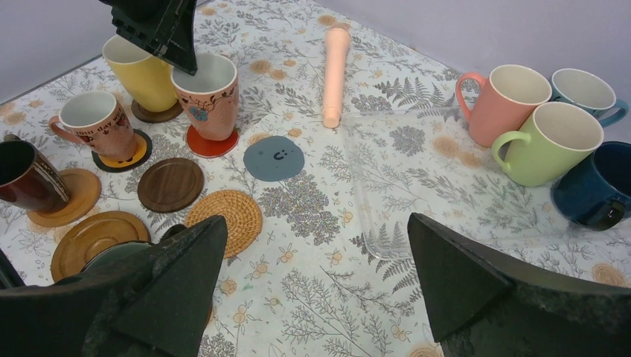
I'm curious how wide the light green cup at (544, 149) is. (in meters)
Looks like 0.082 m.
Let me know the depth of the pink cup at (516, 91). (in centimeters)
47.1 cm, roughly.
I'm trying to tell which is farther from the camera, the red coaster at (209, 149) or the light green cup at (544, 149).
The red coaster is further away.
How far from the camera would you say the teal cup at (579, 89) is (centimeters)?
Around 45.0 cm.
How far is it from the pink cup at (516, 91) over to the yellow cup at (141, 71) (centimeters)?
About 53.9 cm, straight-line.
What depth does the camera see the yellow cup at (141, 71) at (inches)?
The depth is 17.4 in.
